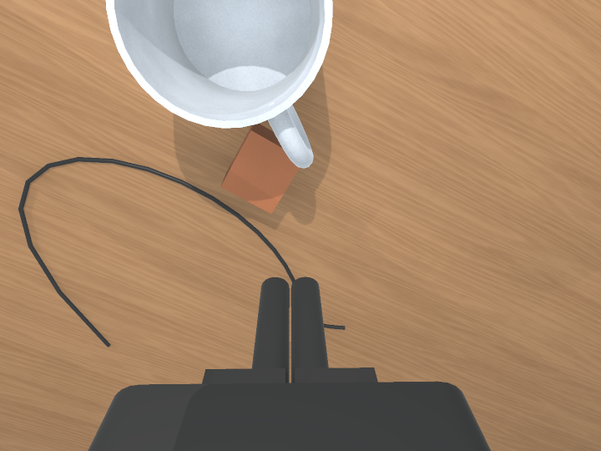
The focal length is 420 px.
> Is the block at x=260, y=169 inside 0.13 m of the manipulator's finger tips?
yes
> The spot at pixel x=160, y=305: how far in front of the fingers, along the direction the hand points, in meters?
0.131 m
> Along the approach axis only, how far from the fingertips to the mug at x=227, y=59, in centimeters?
12.5 cm
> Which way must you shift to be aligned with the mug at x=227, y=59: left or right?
left
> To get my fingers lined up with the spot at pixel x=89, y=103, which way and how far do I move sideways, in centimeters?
left: 12.3 cm
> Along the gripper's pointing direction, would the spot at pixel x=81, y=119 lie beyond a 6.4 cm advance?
yes
